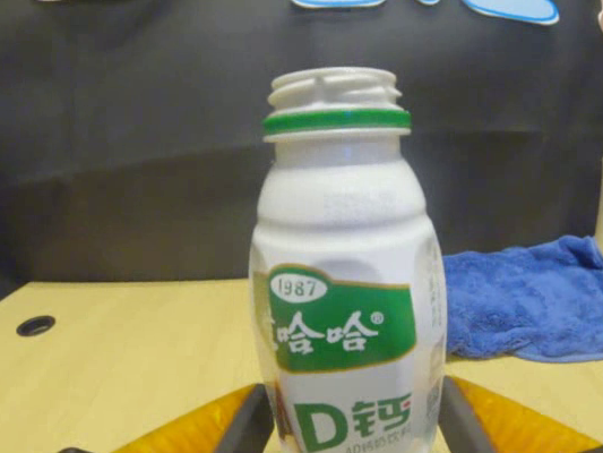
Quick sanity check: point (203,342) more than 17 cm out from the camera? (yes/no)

Yes.

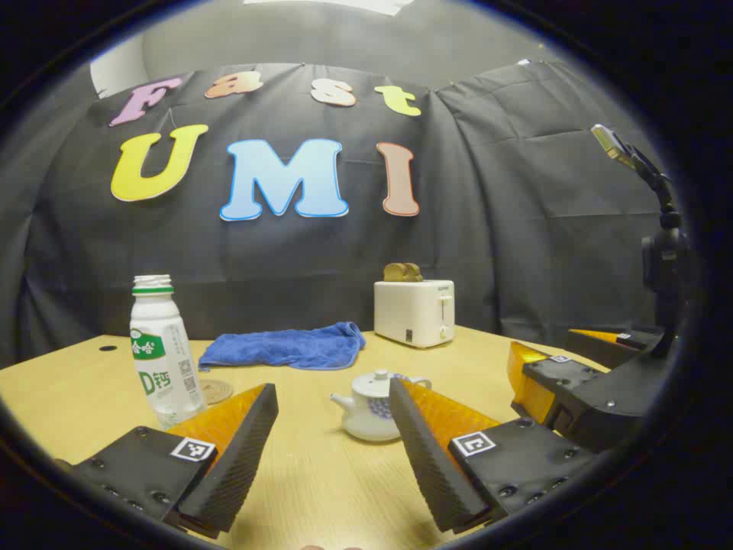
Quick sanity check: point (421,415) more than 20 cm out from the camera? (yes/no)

No.

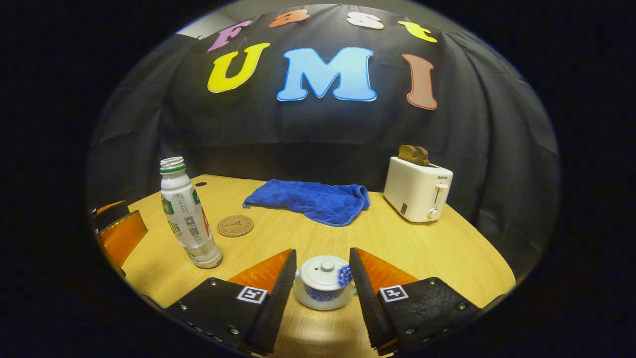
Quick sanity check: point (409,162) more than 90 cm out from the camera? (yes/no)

No.

